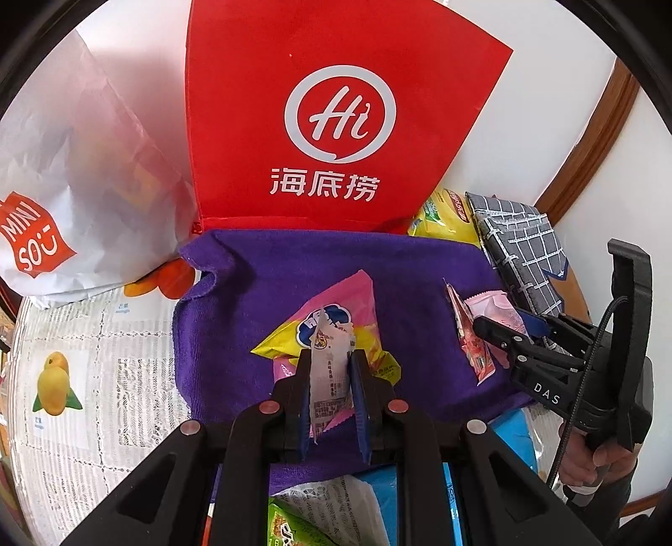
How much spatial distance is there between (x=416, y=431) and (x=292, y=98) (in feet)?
0.633

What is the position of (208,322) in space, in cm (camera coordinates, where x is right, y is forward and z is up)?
(-9.1, 17.6, -2.3)

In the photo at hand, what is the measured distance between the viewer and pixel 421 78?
0.426ft

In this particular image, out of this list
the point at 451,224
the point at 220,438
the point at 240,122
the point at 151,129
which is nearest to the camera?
the point at 220,438

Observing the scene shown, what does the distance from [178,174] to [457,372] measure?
1.134 ft

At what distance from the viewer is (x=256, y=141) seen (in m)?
0.162

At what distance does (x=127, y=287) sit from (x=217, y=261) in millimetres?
114

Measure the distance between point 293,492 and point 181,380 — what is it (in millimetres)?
115

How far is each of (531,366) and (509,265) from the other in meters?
0.207

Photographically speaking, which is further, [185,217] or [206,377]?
[185,217]

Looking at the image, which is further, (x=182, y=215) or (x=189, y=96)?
(x=182, y=215)

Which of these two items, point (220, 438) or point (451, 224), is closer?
point (220, 438)

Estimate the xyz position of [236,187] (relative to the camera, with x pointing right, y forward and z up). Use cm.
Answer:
(-7.9, 19.2, 8.6)

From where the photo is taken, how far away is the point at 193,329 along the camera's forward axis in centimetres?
16.6

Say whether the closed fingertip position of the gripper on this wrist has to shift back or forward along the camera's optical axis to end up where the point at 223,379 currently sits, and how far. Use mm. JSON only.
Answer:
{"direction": "forward", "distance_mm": 35}

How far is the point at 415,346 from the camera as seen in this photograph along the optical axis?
23.8cm

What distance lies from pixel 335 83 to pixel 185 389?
231 millimetres

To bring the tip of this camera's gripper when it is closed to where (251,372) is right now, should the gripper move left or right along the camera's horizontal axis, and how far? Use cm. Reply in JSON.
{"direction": "left", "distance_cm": 6.1}

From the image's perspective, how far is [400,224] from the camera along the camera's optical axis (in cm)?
26.7

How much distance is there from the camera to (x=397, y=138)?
0.581 ft

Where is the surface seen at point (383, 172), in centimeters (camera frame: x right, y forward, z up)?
(4.5, 20.5, 10.4)

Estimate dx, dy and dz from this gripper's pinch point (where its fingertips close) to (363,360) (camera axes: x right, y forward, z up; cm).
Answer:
(1.4, -2.5, 0.6)

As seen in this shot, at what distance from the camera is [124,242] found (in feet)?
0.527

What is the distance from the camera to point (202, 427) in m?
0.062

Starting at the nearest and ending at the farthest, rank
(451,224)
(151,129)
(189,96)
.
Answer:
(189,96) → (151,129) → (451,224)

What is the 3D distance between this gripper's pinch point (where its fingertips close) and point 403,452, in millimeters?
78

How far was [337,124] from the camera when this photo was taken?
0.530 ft
